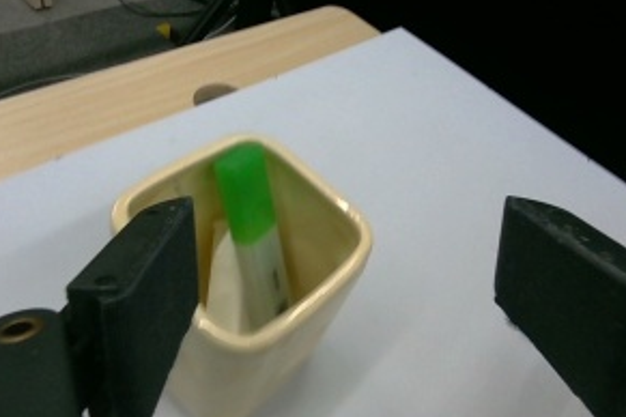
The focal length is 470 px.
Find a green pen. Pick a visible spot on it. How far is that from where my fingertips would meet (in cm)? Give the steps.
Where the fingertips would meet: at (349, 224), depth ≈ 11.4 cm
Green pen: at (242, 175), depth ≈ 19.7 cm
Forward = object depth − fingertip depth = 19.7 − 11.4 = 8.3 cm
Right of the fingertips ≈ -3.8 cm
Down from the fingertips ≈ -1.5 cm
Distance = √(forward² + right² + down²) = √(8.3² + (-3.8)² + (-1.5)²) = 9.3 cm
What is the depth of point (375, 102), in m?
0.44
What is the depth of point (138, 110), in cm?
39.7
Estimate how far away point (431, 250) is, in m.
0.34
